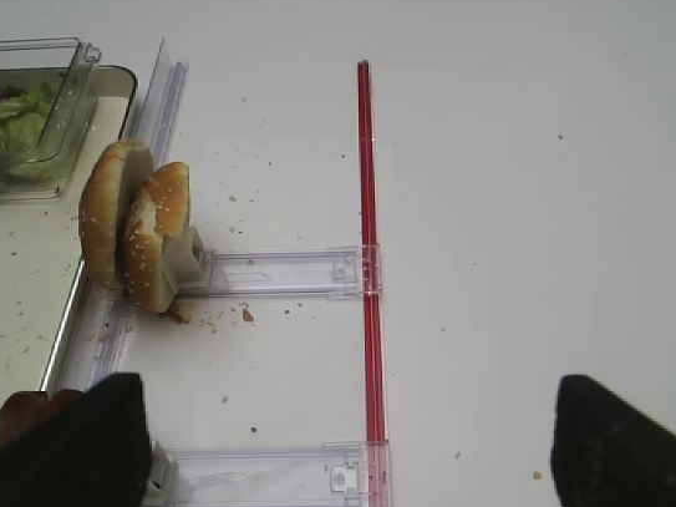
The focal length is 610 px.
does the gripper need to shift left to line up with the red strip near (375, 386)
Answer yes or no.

no

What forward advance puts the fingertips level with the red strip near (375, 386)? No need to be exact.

0.21 m or so.

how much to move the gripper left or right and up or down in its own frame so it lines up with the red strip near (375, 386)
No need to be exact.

The gripper should go 0.02 m to the right and 0.13 m down.

